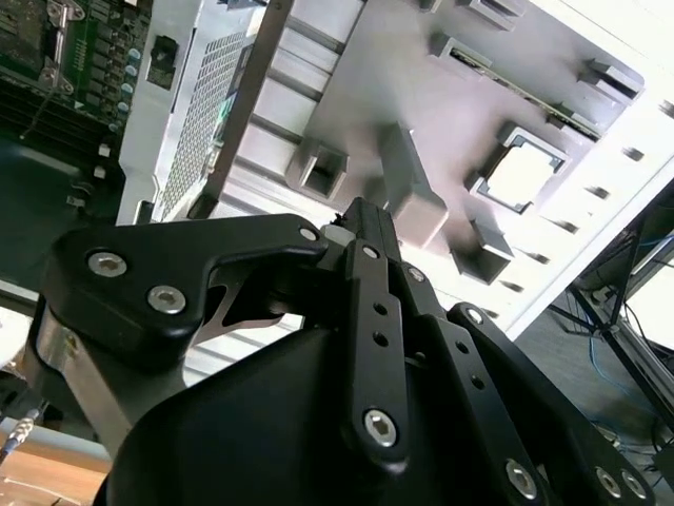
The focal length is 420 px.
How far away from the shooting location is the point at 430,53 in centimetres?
30.9

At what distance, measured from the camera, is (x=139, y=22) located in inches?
11.46

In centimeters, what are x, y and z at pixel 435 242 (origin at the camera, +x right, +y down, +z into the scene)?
(9.5, -0.8, 39.7)

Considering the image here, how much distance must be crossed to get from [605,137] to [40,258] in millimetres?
427

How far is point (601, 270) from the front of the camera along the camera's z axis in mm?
1336

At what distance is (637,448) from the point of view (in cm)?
190.1

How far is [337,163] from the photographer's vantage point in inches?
13.50

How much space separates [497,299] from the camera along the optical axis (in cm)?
43.9

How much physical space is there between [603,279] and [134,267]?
1.580m

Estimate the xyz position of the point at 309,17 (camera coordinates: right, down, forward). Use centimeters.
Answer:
(-1.9, -17.1, 30.4)

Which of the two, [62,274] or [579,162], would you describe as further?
[579,162]

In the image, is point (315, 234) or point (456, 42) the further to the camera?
point (456, 42)

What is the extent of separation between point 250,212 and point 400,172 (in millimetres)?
174

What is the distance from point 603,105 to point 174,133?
32.0cm

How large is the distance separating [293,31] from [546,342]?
159.3cm

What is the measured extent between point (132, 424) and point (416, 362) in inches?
2.29

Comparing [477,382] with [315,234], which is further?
[315,234]

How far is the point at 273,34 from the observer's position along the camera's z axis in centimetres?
29.5

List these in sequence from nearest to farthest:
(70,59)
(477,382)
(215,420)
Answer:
(215,420) → (477,382) → (70,59)

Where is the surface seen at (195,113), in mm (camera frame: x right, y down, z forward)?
(-74, -73, 221)

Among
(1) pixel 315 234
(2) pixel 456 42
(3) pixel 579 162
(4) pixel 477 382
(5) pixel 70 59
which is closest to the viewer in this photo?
(4) pixel 477 382

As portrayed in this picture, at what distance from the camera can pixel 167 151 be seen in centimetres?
19.5

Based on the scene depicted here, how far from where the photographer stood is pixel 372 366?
0.245 ft
